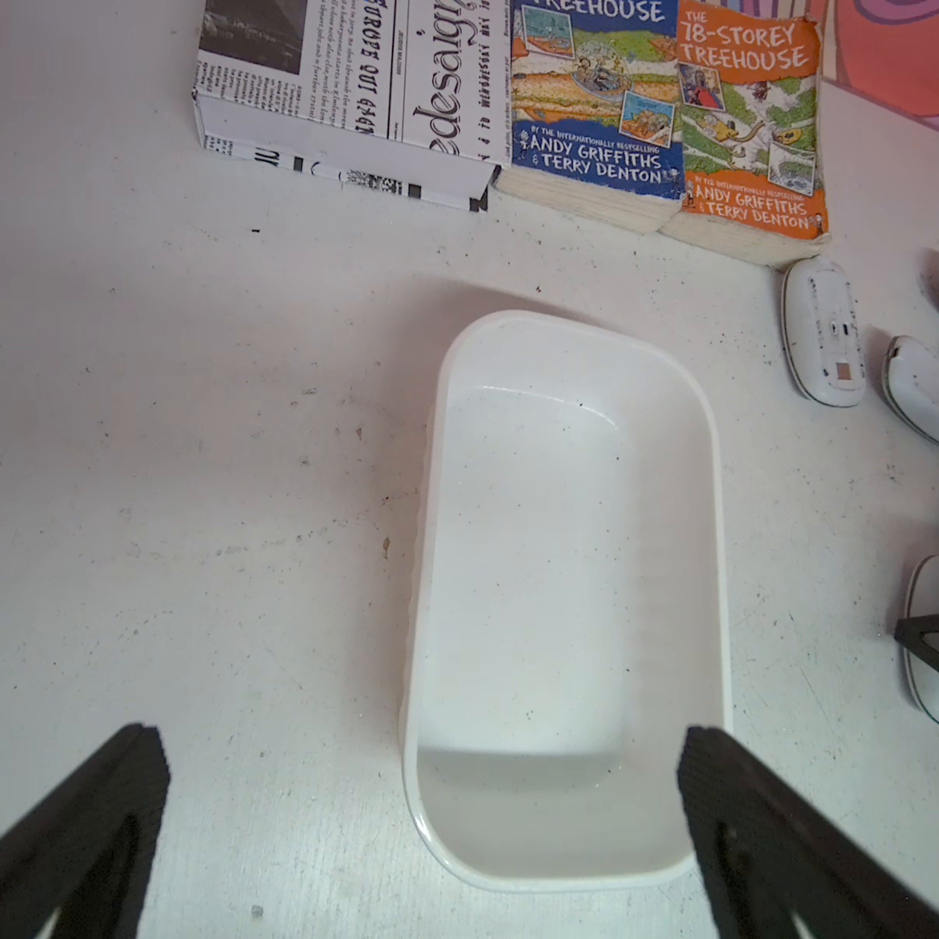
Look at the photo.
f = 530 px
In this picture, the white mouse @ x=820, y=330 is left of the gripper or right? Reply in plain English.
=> Easy: right.
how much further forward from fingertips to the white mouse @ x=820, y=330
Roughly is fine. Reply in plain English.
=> Approximately 33 cm.
